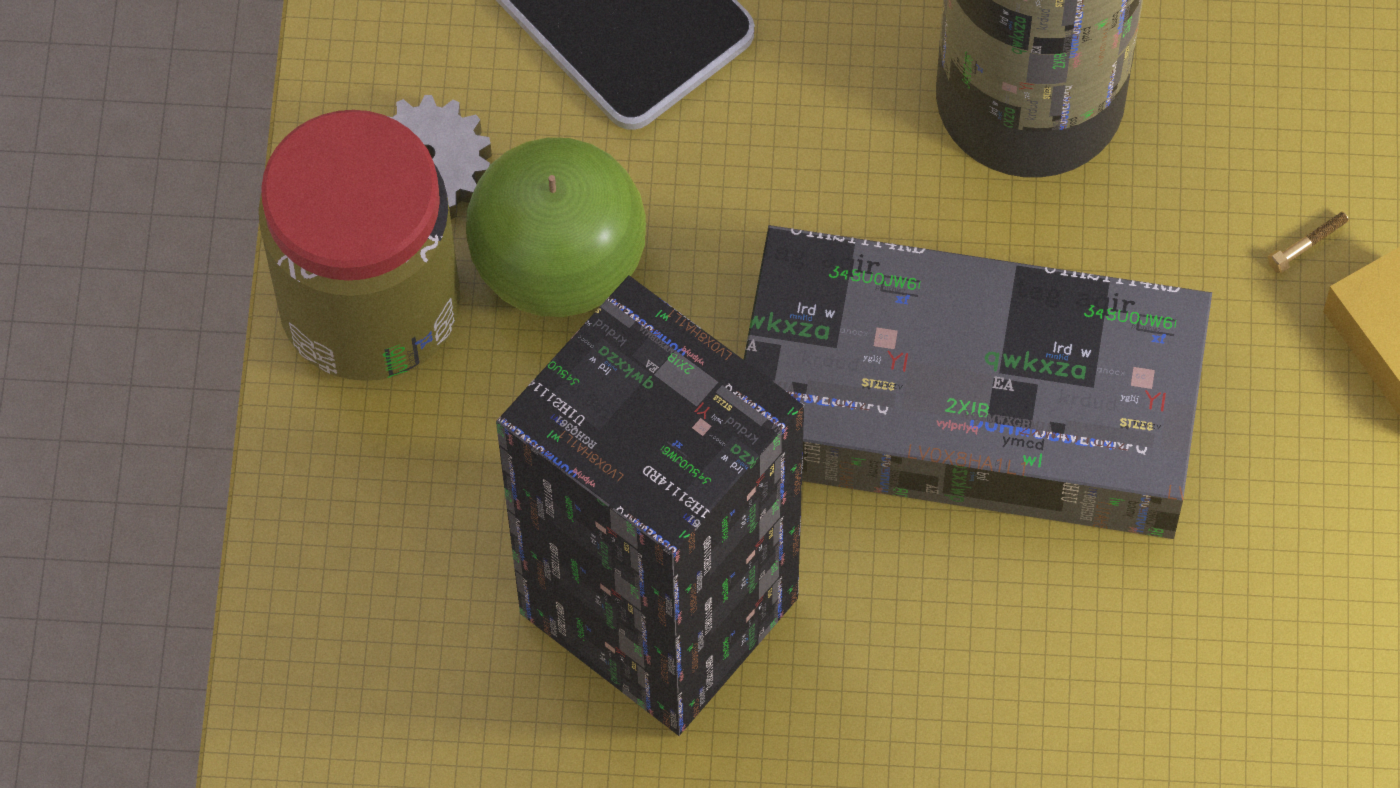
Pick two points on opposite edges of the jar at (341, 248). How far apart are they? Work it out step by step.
True size ≈ 6.9 cm
Opposite edges: (268, 265), (450, 225)
Size in pixels = √((450 − 268)² + (265 − 225)²) = 186 px
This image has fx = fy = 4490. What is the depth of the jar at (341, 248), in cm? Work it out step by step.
Distance = focal length × true size ÷ size in pixels = 4490 × 6.9 ÷ 186 = 166.6 cm
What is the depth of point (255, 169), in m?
2.53
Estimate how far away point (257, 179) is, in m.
2.53
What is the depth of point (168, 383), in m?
2.48
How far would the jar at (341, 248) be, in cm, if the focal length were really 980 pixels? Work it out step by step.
Distance = focal length × true size ÷ size in pixels = 980 × 6.9 ÷ 186 = 36.4 cm
